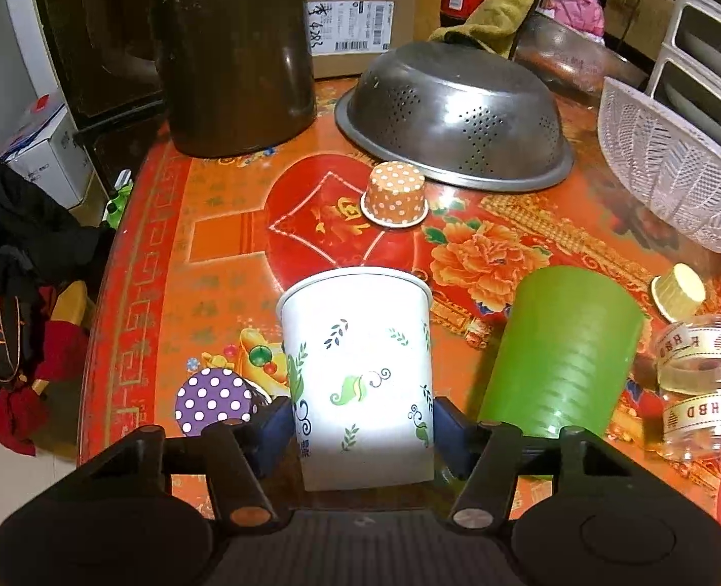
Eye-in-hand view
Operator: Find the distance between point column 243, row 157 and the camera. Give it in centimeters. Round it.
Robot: about 32 cm
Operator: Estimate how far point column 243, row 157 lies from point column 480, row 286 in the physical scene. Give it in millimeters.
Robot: about 233 mm
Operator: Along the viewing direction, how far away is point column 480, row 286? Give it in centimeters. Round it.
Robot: about 24 cm
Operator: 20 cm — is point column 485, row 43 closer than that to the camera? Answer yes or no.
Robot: no
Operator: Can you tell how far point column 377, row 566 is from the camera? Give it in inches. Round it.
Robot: about 2 in
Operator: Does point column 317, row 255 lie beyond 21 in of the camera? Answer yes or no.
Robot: no
